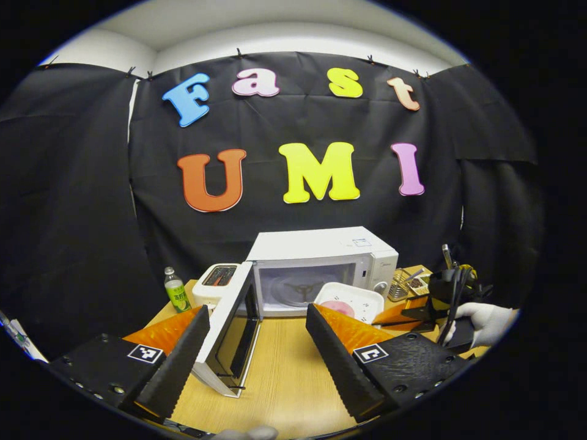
Prompt: From this vantage point, how far off is pixel (316, 99), in meters?
Response: around 0.769 metres

Prompt: Compare the depth of pixel (148, 291) and pixel (306, 351). Which is farther?
Response: pixel (148, 291)

Prompt: Does the camera see pixel (169, 299) at a greater distance than pixel (162, 108)? (Y/N)
Response: Y

Prompt: How far away from the viewer does pixel (318, 143) sit, in meters?
Response: around 0.809 metres

Prompt: Tell me the distance from the camera to pixel (291, 108). Answer in meters.
Response: around 0.766 metres

Prompt: How far is pixel (316, 99) located from pixel (306, 351), in meters?
Response: around 1.097 metres

